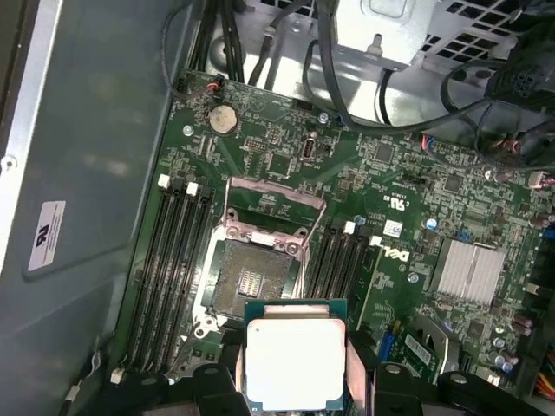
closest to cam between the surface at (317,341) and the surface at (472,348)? surface at (317,341)
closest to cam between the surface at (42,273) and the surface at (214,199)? surface at (42,273)
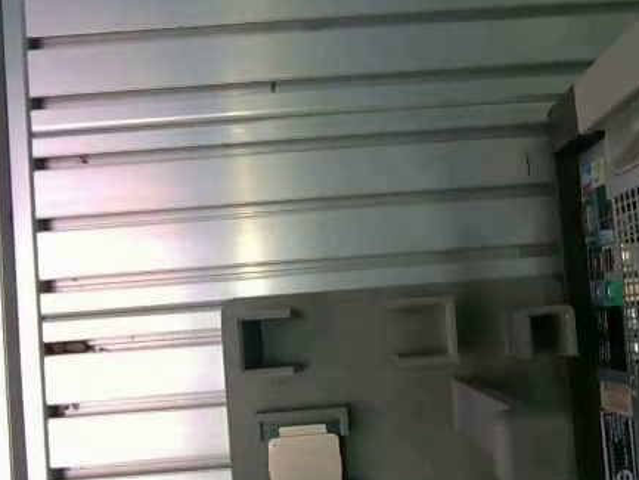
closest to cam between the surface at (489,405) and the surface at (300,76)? surface at (489,405)
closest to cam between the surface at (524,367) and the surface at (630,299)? surface at (630,299)
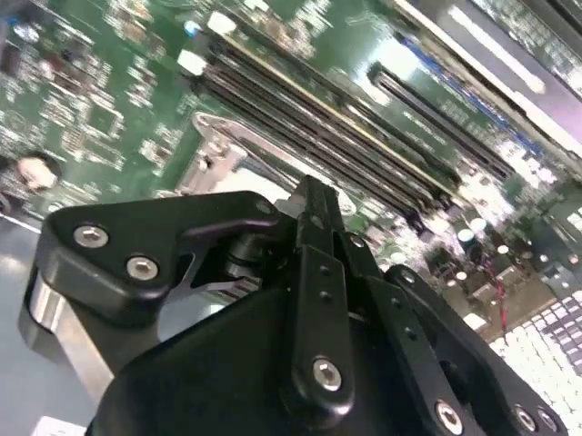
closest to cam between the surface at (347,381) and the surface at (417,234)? surface at (347,381)
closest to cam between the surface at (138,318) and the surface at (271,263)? surface at (138,318)
